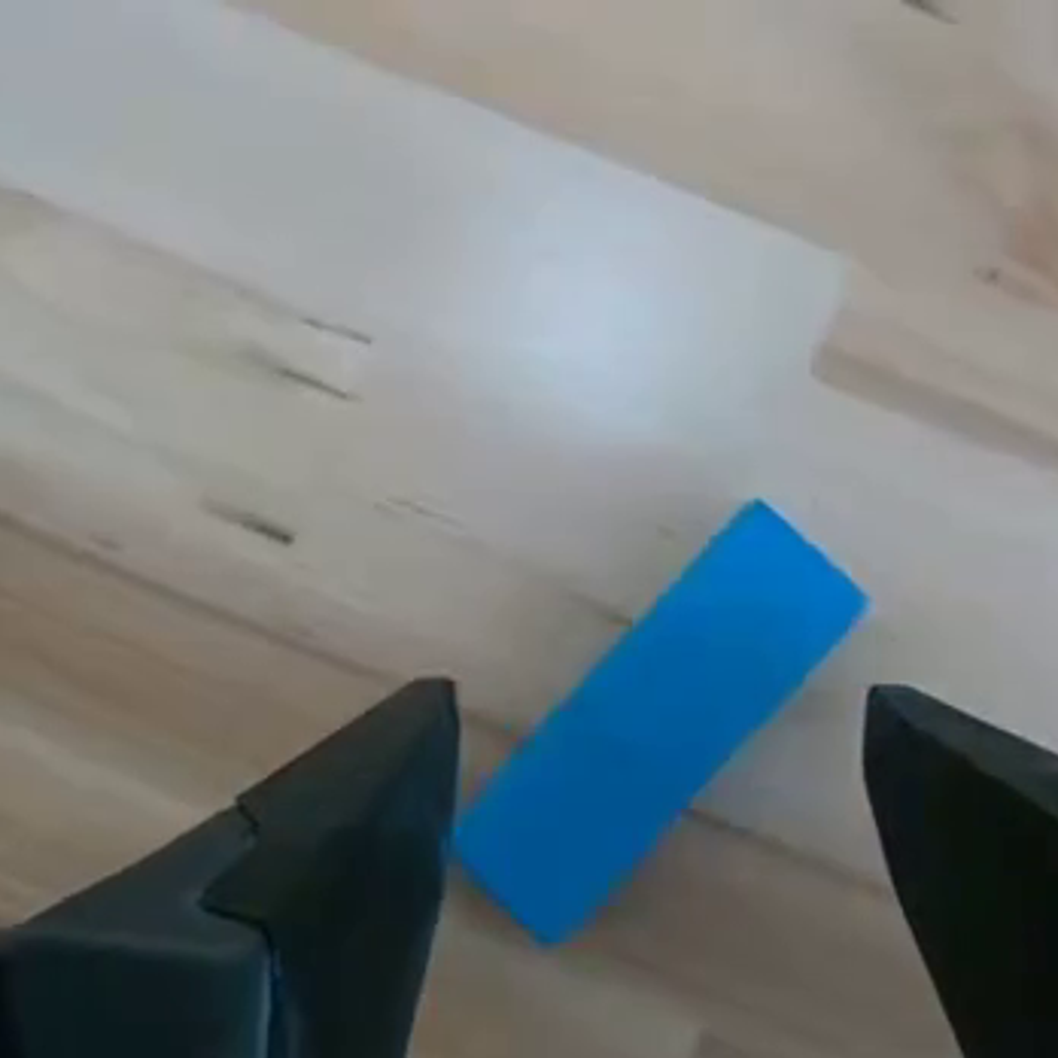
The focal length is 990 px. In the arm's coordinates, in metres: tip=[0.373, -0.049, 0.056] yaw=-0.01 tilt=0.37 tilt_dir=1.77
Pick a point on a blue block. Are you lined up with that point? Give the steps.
Blue block: at (703, 670)
Going straight down, the gripper lands at: (663, 668)
Error right in the picture ≈ 0.007 m
Error up in the picture ≈ 0.000 m
Picture right, in the arm's axes = (cos(yaw), sin(yaw)) = (cos(-0.01), sin(-0.01)) = (1.000, -0.010)
Picture up, in the arm's axes = (-sin(yaw), cos(yaw)) = (0.010, 1.000)
Move = error right · picture right + error up · picture up = 0.007 · (1.000, -0.010) + 0.000 · (0.010, 1.000) = (0.007, 0.000) m
Target = tip + move = (0.373, -0.049) + (0.007, 0.000) = (0.380, -0.049) m
Distance to move = √(0.007² + 0.000²) = 0.007 m
Lined up (within 0.02 m)? 0.007 < 0.02, so yes
